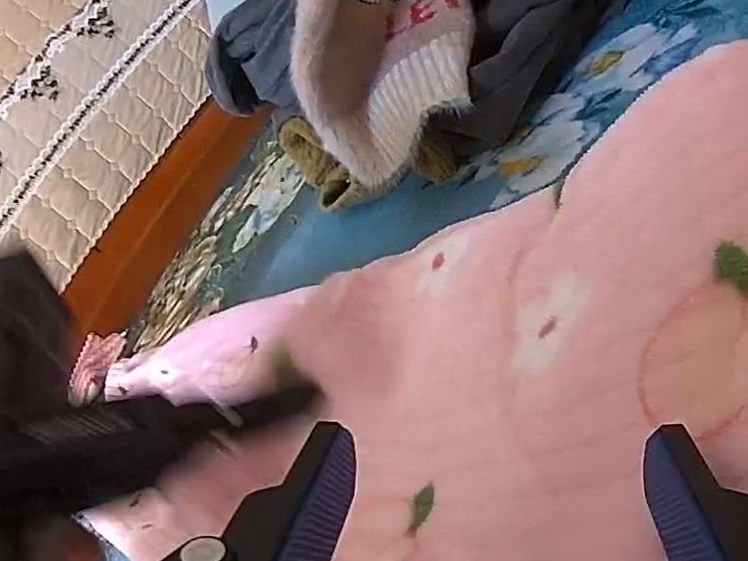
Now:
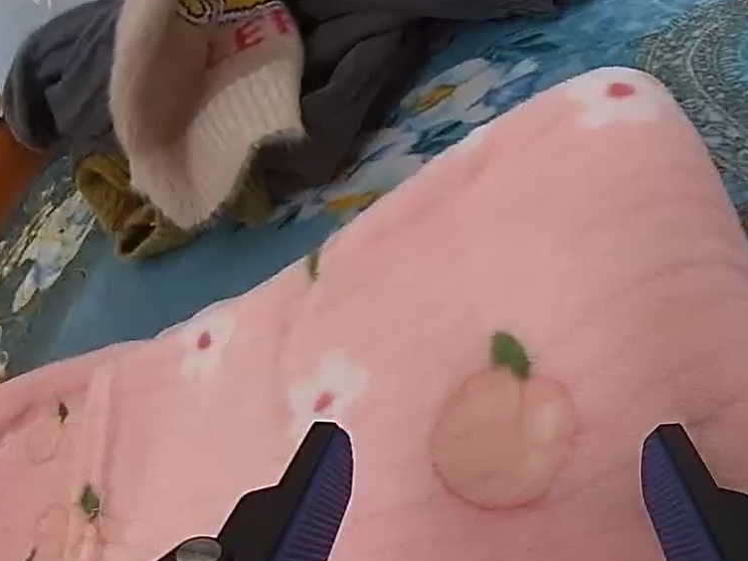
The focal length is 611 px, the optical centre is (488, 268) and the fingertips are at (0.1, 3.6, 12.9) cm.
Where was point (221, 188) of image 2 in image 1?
[400, 152]
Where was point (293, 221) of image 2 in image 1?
[472, 180]
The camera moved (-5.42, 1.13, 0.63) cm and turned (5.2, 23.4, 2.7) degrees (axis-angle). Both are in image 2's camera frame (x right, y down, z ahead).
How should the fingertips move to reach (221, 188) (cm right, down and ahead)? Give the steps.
Same point in image 1: (400, 152)
Lens distortion: too large to triangulate
Depth ≈ 32.6 cm
Right of the camera ≈ -15.4 cm
Down from the camera ≈ -4.6 cm
From the fingertips = (right, down, depth) - fingertips = (-15.4, -4.6, 32.6) - (0.1, 3.6, 12.9) = (-15.5, -8.2, 19.7) cm
Between the fingers? no
